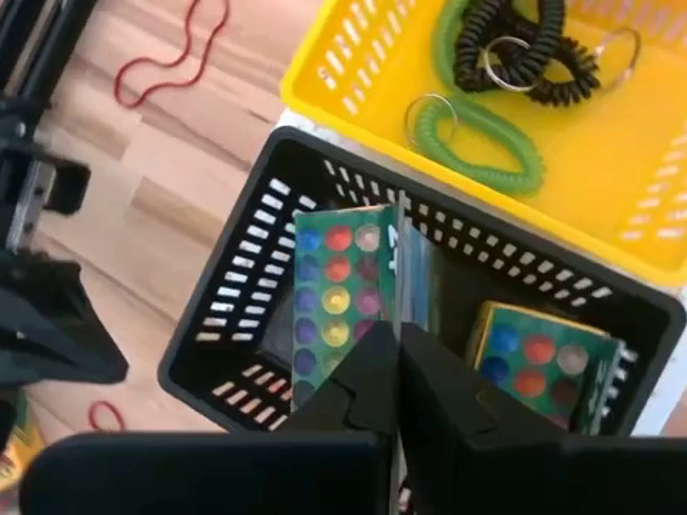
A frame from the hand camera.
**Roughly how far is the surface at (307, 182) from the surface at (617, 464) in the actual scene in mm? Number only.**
180

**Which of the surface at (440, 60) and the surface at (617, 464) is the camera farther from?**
surface at (440, 60)

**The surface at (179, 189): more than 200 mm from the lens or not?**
Yes

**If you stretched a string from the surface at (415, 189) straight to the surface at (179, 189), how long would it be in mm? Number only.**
295

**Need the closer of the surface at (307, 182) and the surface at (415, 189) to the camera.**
surface at (415, 189)

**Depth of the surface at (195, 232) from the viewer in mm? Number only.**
397

